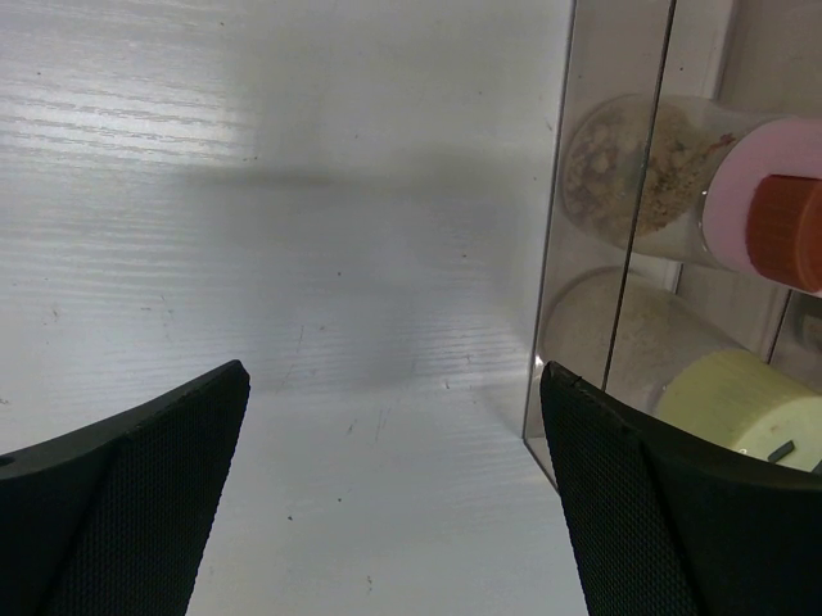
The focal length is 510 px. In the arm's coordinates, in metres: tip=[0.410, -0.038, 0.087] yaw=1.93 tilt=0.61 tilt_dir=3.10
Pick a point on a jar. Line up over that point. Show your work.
Jar: at (732, 191)
Where the gripper would land: (352, 297)
Offset right in the image ~ 0.096 m
Offset up in the image ~ 0.051 m
Image right, in the arm's axes = (cos(yaw), sin(yaw)) = (cos(1.93), sin(1.93)) = (-0.352, 0.936)
Image up, in the arm's axes = (-sin(yaw), cos(yaw)) = (-0.936, -0.352)
Move = offset right * image right + offset up * image up = 0.096 * (-0.352, 0.936) + 0.051 * (-0.936, -0.352) = (-0.082, 0.072) m
Target = tip + move = (0.410, -0.038) + (-0.082, 0.072) = (0.328, 0.034) m
Length of the move = sqrt((-0.082)**2 + 0.072**2) = 0.109 m
Lined up before moving (within 0.02 m)? 0.109 >= 0.02, so no
